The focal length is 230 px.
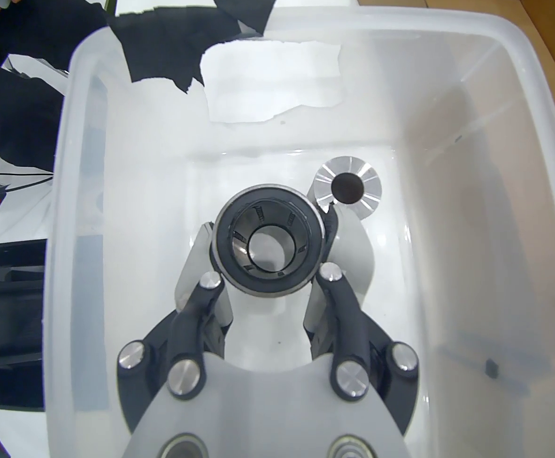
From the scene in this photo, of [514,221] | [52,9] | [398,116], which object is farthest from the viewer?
[52,9]

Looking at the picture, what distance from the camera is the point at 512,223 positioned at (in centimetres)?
9.5

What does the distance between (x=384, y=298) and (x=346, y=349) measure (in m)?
0.116

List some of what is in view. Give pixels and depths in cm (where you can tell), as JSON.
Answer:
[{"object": "silver disc", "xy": [347, 188], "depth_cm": 12.3}, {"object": "clear bin", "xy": [63, 219]}, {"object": "black bearing", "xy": [268, 210]}]

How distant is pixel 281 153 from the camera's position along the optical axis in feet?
0.582

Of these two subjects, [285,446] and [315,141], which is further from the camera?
[315,141]

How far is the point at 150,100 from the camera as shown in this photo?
0.115m

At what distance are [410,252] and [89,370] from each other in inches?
7.68

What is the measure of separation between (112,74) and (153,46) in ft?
0.078

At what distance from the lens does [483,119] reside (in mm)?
103

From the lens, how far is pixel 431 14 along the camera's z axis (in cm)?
8.4

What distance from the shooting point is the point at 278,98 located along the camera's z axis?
186 millimetres

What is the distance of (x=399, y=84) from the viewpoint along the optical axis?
0.385 ft

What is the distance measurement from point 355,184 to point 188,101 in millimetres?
103

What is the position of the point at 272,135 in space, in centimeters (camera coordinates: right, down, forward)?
(-0.5, -6.8, 16.2)

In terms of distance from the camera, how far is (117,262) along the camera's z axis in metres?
0.107

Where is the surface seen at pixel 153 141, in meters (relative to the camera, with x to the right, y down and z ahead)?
(-0.079, -0.055, 0.138)

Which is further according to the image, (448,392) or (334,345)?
(448,392)
